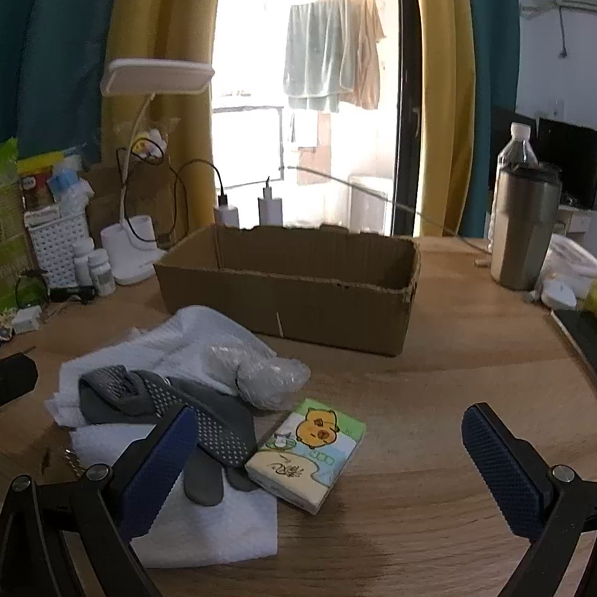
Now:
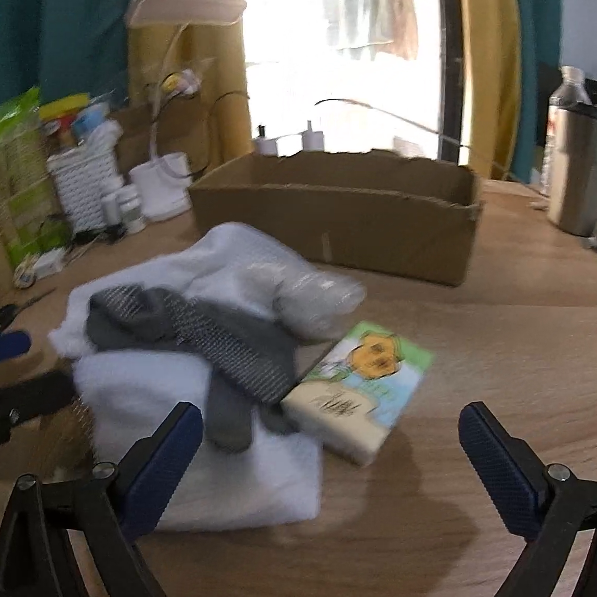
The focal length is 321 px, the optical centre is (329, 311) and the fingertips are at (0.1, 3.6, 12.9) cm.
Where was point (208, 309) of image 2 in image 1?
[180, 389]
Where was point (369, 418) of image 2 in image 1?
[313, 478]
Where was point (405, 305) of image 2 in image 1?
[347, 377]
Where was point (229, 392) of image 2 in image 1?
[202, 456]
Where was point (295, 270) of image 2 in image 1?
[251, 356]
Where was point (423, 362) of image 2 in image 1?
[357, 433]
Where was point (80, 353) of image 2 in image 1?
[75, 424]
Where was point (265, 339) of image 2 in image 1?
[228, 414]
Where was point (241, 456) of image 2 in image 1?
[214, 509]
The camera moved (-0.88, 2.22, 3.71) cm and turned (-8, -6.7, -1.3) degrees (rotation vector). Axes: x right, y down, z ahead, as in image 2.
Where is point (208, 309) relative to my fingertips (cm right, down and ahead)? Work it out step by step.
In image 1: (180, 389)
Lens distortion: too large to triangulate
Depth by eye ≈ 17.2 cm
Right of the camera ≈ -6.8 cm
Down from the camera ≈ -0.1 cm
From the fingertips = (right, down, depth) - fingertips = (-6.8, -0.1, 17.2) - (0.1, 3.6, 12.9) = (-6.9, -3.7, 4.3) cm
Between the fingers? no
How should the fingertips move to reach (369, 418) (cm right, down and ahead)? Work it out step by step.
In image 1: (313, 478)
Lens distortion: too large to triangulate
Depth by eye ≈ 12.8 cm
Right of the camera ≈ 1.7 cm
Down from the camera ≈ 4.5 cm
From the fingertips = (right, down, depth) - fingertips = (1.7, 4.5, 12.8) - (0.1, 3.6, 12.9) = (1.6, 0.9, -0.1) cm
Between the fingers? yes
